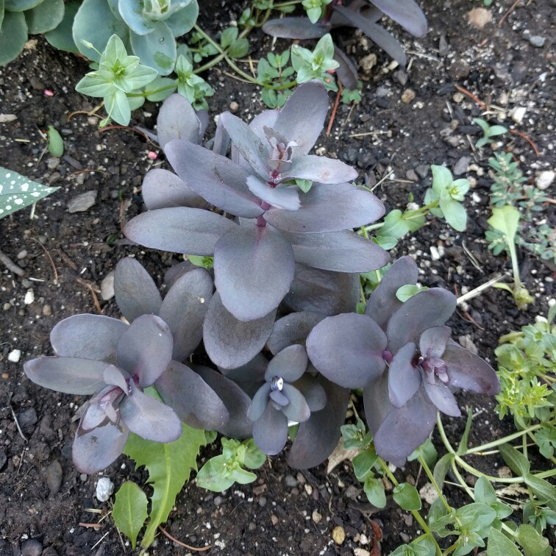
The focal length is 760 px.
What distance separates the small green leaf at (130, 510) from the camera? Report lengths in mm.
458
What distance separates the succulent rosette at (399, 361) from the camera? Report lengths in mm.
396
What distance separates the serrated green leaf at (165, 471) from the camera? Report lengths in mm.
462
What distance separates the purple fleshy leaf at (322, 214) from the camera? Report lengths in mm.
393
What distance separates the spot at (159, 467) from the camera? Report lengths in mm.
462
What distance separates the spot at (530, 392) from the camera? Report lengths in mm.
457
